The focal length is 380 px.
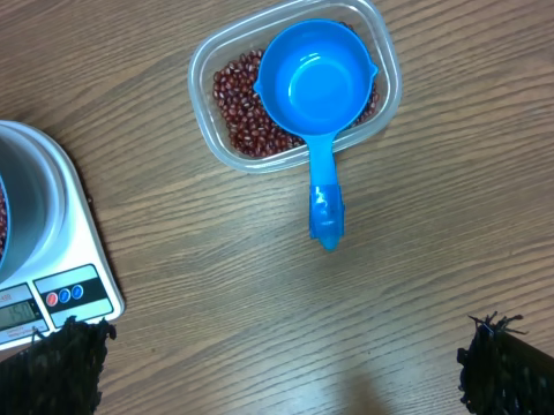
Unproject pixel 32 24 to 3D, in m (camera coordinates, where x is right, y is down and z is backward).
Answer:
(-0.242, -0.182, -0.376)

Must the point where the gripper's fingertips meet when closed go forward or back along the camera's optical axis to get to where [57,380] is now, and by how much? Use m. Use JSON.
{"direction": "back", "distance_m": 0.017}

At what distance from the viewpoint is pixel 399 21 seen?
34.3 centimetres

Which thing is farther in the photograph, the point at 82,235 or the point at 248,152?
the point at 82,235

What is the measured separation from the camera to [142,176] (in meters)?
0.38

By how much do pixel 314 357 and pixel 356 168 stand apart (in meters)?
0.20

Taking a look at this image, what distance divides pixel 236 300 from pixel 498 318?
260 mm

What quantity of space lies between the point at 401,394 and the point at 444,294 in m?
0.11

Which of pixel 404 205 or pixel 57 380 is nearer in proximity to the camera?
pixel 57 380

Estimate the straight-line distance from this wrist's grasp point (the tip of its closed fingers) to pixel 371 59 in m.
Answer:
0.23

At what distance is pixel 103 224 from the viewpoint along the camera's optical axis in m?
0.39

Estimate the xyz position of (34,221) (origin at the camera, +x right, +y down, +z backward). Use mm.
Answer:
(-205, 12, -321)

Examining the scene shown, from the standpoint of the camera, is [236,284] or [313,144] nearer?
[313,144]

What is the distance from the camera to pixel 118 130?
37.8cm

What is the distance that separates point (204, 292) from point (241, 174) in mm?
126

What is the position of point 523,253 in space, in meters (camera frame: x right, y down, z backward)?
(0.238, 0.044, -0.350)

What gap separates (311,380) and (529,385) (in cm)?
34.3

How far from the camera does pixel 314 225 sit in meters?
0.29

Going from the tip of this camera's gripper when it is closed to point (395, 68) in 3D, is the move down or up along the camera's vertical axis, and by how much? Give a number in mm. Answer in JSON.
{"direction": "up", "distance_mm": 139}

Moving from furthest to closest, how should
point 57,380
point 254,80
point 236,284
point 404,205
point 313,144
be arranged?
1. point 236,284
2. point 404,205
3. point 254,80
4. point 313,144
5. point 57,380

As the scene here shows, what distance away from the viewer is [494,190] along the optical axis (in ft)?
1.14

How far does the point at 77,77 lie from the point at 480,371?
1.363 feet

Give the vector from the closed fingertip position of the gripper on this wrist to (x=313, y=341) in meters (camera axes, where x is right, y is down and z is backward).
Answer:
(0.034, 0.102, -0.285)

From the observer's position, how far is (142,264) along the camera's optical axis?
1.275 feet

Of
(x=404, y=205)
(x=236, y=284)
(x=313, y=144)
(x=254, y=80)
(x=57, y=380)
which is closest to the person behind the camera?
(x=57, y=380)

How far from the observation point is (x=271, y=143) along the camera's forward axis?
0.33 m

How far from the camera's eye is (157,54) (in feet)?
1.20
